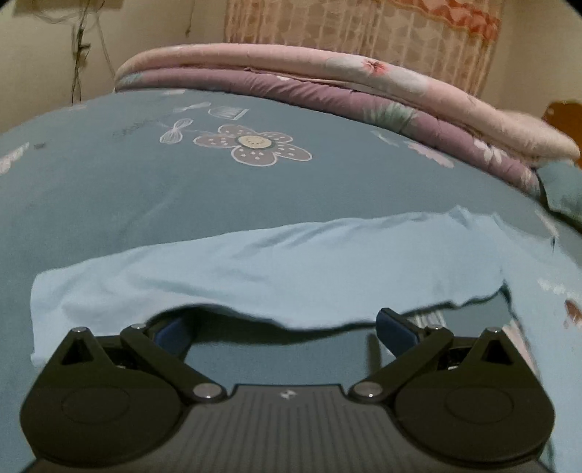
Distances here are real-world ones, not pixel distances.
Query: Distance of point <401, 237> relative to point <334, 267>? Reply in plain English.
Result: Looks like 9.7 cm.
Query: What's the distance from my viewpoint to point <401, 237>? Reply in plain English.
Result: 25.5 cm.
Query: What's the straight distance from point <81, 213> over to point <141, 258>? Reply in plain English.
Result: Around 9.8 cm.
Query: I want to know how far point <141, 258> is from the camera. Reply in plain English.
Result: Estimated at 16.8 cm.
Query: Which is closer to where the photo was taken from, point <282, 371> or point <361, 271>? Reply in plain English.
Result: Closer: point <282, 371>
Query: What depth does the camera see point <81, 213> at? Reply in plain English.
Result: 19.4 cm from the camera.
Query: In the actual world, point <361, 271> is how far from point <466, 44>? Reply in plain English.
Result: Estimated: 251.3 cm.
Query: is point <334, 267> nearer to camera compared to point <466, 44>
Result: yes
